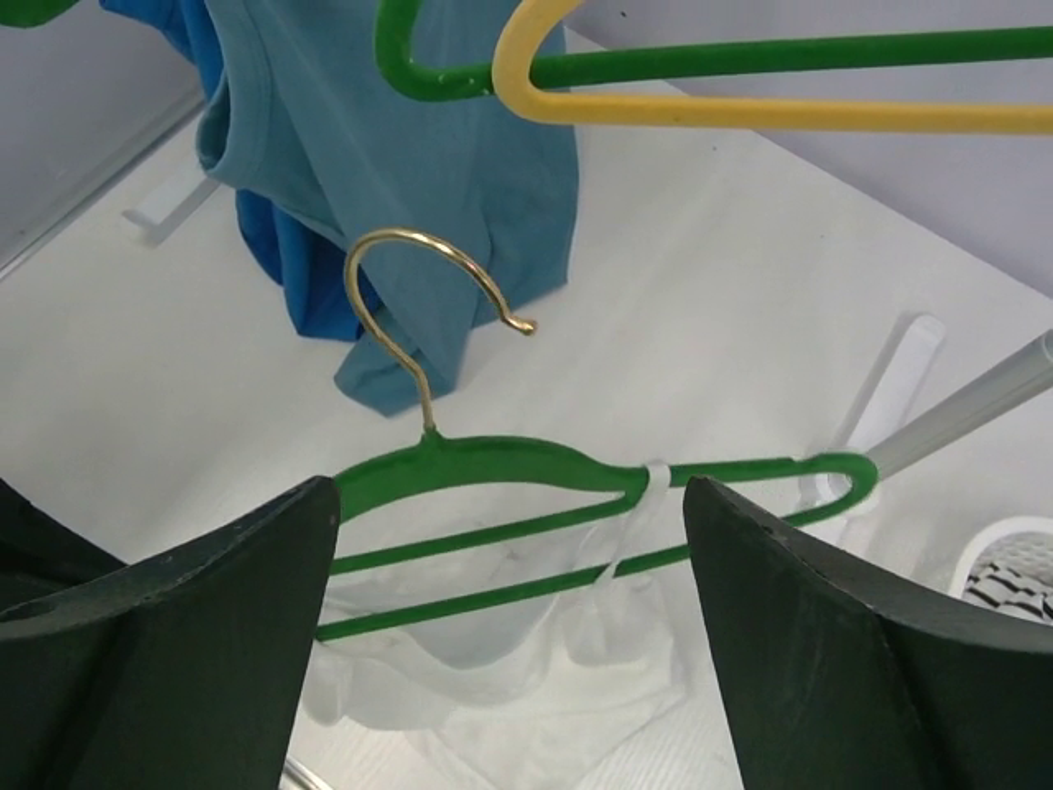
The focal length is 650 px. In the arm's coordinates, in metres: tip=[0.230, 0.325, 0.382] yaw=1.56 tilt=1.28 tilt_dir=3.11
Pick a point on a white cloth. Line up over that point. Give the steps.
White cloth: pixel (586, 683)
Where the gripper would land: (489, 620)
Gap right in the picture: about 0.072 m
Gap up in the picture: about -0.044 m
Picture right, in the arm's axes = (cos(yaw), sin(yaw)) = (cos(1.56), sin(1.56)) = (0.011, 1.000)
Picture up, in the arm's axes = (-sin(yaw), cos(yaw)) = (-1.000, 0.011)
Move = gap right * picture right + gap up * picture up = 0.072 * (0.011, 1.000) + (-0.044) * (-1.000, 0.011) = (0.045, 0.072) m
New position = tip + move = (0.230, 0.325) + (0.045, 0.072) = (0.275, 0.397) m
Length of the move = sqrt(0.045^2 + 0.072^2) = 0.085 m
Lined up before moving (within 0.02 m)? 0.085 >= 0.02, so no
